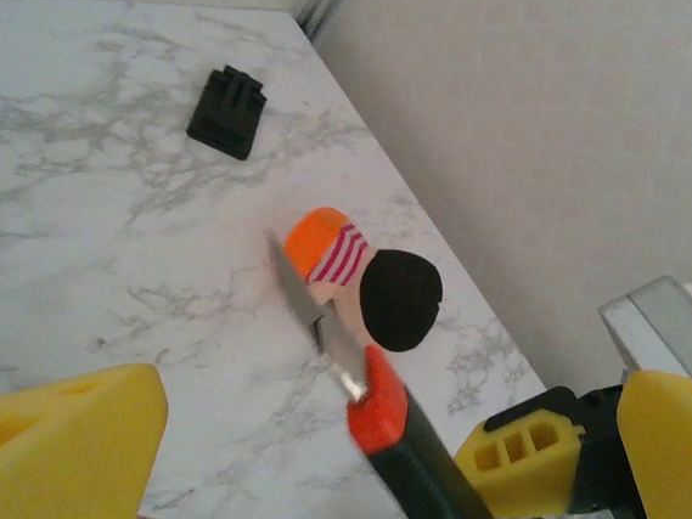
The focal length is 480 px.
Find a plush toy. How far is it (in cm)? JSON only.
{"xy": [384, 292], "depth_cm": 46.4}
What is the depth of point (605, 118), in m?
0.573
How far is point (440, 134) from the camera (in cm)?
71.4
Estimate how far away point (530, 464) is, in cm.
17.8
